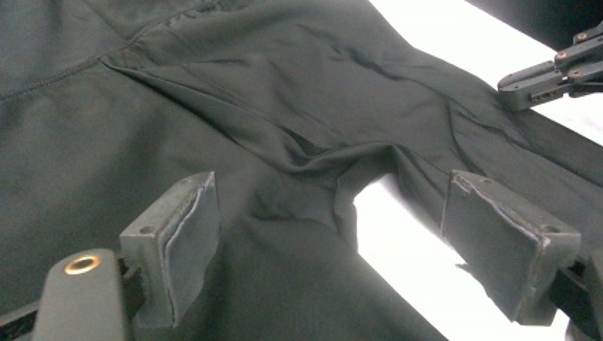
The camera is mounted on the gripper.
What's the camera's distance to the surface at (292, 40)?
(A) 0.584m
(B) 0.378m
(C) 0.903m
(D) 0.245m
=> D
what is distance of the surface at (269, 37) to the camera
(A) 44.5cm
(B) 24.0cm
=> B
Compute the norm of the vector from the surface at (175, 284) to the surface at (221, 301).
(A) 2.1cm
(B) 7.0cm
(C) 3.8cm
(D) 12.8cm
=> B
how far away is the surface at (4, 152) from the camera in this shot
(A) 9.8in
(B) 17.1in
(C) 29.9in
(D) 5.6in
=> D
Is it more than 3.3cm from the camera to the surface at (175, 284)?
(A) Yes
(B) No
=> A
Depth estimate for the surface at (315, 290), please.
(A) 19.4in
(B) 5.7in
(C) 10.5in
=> B
